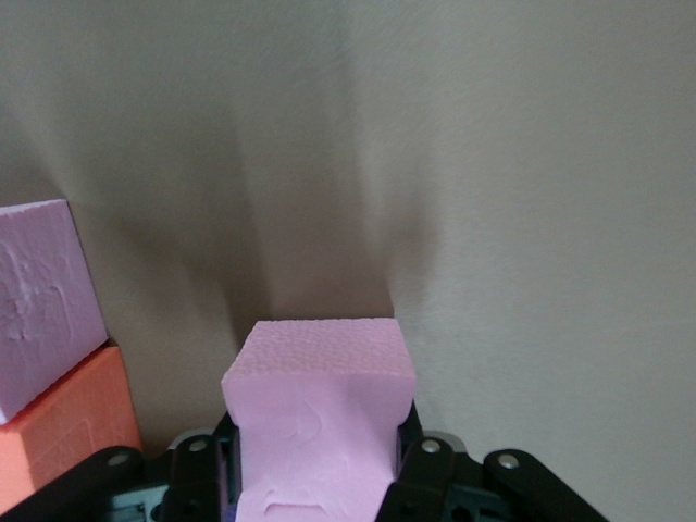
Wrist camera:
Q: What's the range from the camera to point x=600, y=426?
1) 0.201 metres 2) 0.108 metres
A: 1
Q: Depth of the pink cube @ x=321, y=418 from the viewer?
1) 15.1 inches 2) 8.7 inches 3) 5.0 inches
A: 3
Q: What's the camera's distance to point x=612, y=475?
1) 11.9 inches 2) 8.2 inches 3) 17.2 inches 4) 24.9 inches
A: 2
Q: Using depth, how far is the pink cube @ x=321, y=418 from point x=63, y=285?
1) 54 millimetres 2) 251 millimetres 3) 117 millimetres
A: 3
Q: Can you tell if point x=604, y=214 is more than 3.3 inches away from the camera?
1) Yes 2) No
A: 1
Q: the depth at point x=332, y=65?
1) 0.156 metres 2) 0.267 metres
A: 1
